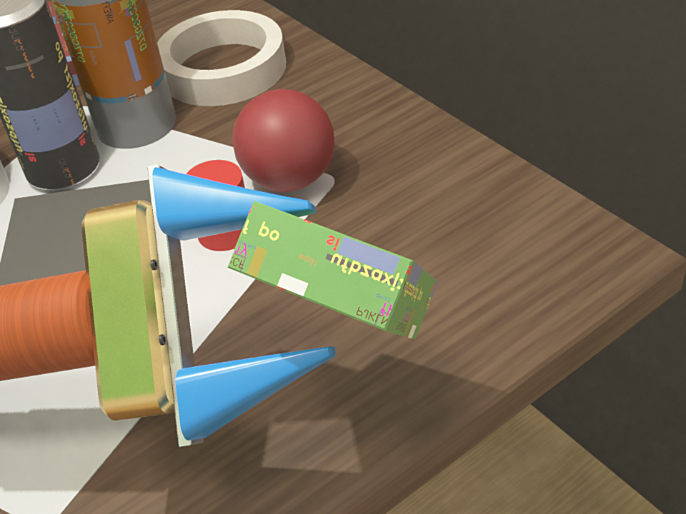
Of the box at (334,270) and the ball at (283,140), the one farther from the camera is the ball.
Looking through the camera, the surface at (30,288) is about 43 centimeters away.
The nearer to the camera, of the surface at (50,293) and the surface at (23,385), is the surface at (50,293).
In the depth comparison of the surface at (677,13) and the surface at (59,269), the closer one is the surface at (59,269).
